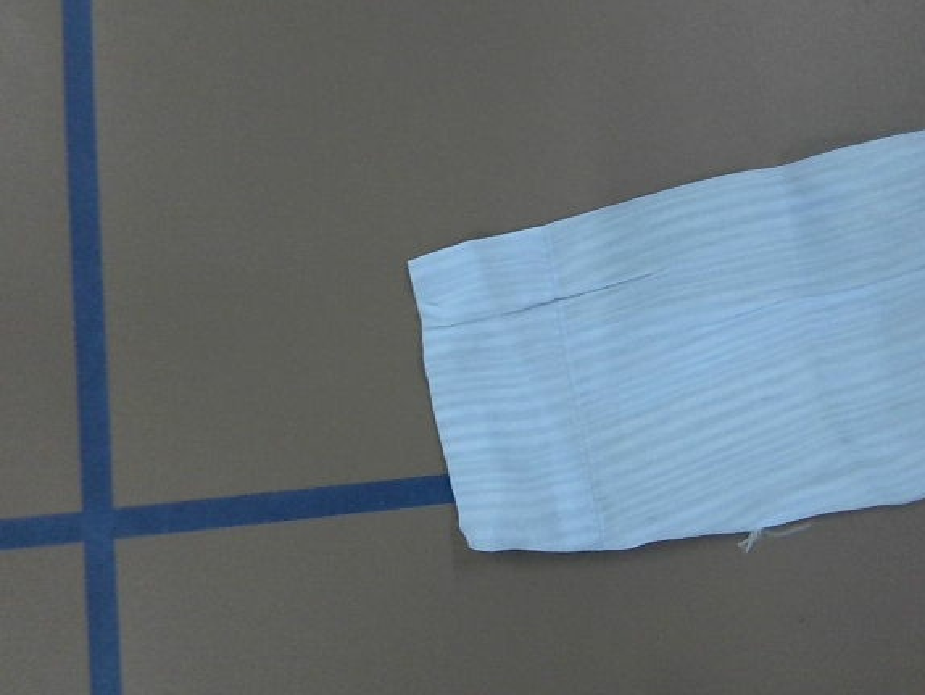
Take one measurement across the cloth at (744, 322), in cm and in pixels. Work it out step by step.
Real span ≈ 12.3 cm
Endpoints: (716, 178), (784, 521)
Apparent span = √((784 − 716)² + (521 − 178)²) = 350 px
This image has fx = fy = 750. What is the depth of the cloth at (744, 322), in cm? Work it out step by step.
Depth = focal length × real span ÷ apparent span = 750 × 12.3 ÷ 350 = 26.4 cm
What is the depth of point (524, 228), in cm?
26.4
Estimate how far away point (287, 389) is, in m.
0.254
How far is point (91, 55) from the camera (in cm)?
25.8
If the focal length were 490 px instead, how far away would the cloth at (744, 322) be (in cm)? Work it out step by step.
Depth = focal length × real span ÷ apparent span = 490 × 12.3 ÷ 350 = 17.2 cm
